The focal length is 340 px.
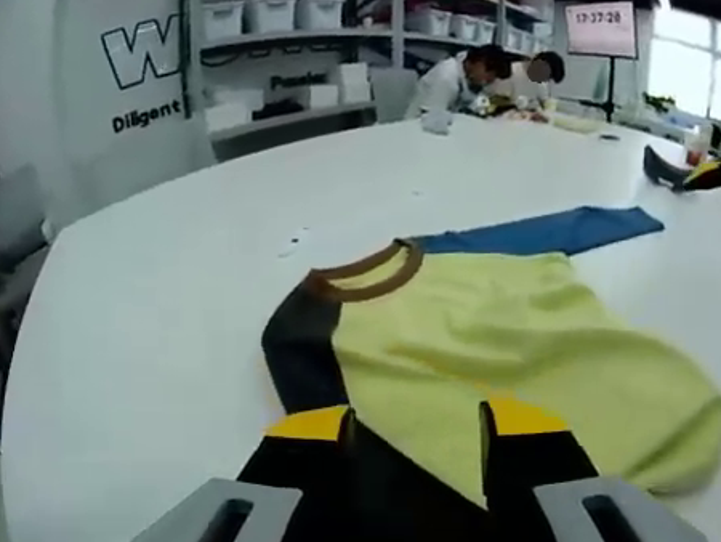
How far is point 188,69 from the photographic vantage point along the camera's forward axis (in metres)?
1.869

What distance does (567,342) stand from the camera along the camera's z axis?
210mm

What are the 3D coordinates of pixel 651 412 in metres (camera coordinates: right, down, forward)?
(0.185, 0.100, 0.148)

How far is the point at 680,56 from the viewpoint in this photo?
2335mm

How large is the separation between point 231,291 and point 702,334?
514 mm

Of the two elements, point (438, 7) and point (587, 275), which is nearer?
point (587, 275)

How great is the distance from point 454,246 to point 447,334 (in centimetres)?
15.3

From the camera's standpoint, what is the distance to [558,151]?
775 mm

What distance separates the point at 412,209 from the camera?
1.634ft

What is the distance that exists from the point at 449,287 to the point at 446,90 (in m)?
1.557

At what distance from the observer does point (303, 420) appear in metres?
0.099

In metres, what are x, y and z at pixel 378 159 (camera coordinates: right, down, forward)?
(0.037, -0.251, 0.740)

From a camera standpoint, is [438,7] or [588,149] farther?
[438,7]

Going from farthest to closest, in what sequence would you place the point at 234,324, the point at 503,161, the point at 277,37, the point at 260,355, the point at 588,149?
1. the point at 277,37
2. the point at 588,149
3. the point at 503,161
4. the point at 234,324
5. the point at 260,355

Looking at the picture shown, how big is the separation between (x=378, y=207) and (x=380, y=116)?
1638 mm

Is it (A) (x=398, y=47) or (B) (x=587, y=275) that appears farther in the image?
(A) (x=398, y=47)

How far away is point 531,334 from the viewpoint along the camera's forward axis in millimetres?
224

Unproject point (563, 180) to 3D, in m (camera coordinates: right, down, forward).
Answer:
(0.402, -0.182, 0.576)

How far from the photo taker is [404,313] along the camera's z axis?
0.302m

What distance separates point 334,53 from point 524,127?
2193 millimetres

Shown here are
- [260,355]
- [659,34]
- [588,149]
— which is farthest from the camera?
[659,34]

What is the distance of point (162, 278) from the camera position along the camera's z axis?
40.1 cm

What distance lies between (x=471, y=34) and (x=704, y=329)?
3.368 metres
